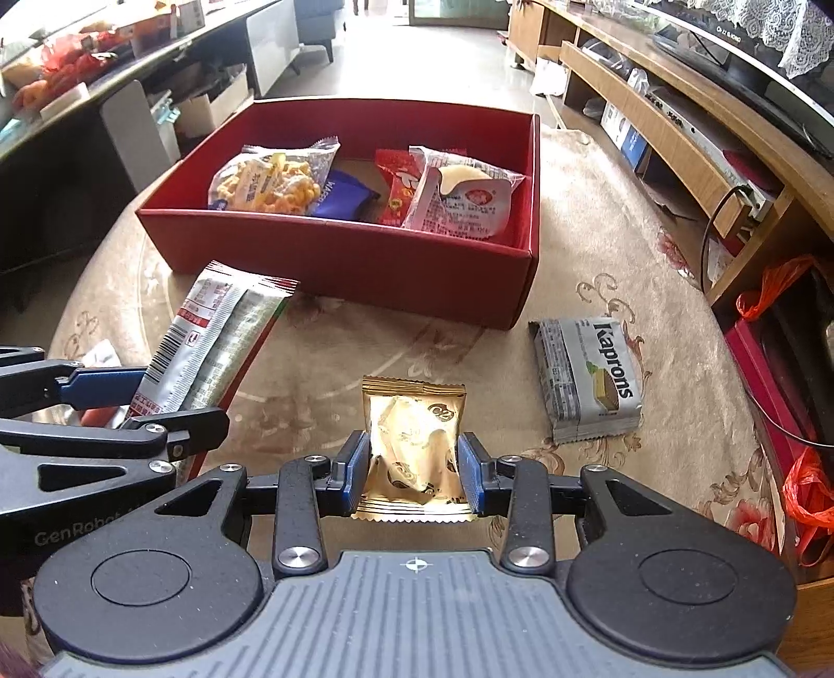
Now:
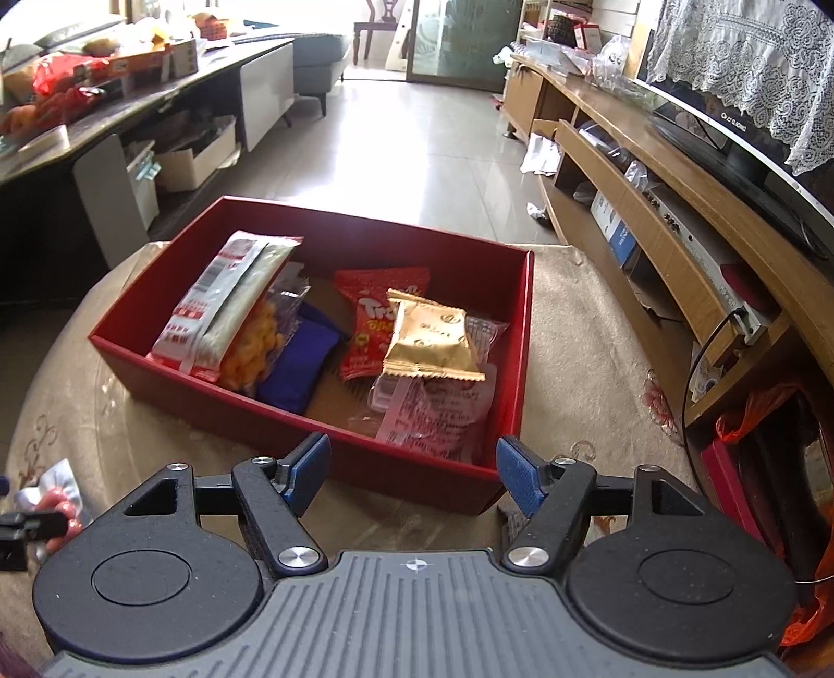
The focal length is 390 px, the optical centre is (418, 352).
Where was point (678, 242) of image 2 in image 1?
[681, 132]
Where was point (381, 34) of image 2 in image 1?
out of view
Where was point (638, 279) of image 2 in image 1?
[651, 181]
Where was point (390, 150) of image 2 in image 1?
[401, 85]
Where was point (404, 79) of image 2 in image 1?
[407, 23]
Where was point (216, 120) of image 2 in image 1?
[228, 69]
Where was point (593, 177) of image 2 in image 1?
[599, 87]
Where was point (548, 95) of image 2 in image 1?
[551, 23]
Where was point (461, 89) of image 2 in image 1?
[466, 29]
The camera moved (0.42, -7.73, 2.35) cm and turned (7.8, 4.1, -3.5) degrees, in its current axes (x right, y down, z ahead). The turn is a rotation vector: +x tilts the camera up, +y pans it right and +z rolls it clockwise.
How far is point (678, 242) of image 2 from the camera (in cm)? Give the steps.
In image 1: (681, 132)
Lens distortion: too large to triangulate
Estimated depth ≈ 40.7 cm
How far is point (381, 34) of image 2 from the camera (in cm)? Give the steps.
In image 1: out of view, so can't triangulate
Estimated depth ≈ 237.2 cm
